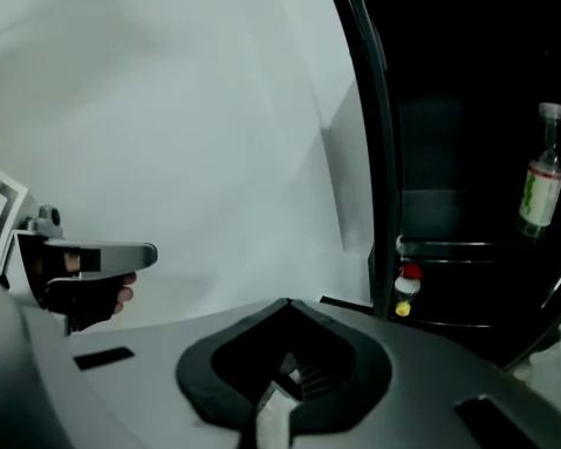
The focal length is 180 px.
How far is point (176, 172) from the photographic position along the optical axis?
333 millimetres

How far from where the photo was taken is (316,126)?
471 millimetres

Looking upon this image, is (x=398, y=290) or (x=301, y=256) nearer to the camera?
(x=398, y=290)

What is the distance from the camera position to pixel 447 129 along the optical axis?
29.2cm

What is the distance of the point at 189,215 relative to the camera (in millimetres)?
367

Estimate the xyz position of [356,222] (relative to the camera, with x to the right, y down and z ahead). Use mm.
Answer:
(294, -8, 646)

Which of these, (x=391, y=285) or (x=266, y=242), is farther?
(x=266, y=242)

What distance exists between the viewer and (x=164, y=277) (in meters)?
0.331

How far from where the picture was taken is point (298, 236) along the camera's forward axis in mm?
700

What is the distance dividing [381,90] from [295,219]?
545 millimetres

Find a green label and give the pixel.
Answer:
[541,175]

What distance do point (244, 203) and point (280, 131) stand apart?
0.272 meters

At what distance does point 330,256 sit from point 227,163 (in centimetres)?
52.4

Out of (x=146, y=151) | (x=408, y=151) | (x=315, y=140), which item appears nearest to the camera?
(x=146, y=151)

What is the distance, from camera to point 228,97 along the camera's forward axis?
1.307 feet

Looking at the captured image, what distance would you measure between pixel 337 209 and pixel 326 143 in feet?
0.752

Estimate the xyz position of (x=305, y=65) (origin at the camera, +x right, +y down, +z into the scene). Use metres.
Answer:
(0.065, -0.459, 0.396)

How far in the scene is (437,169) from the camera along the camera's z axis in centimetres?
35.3
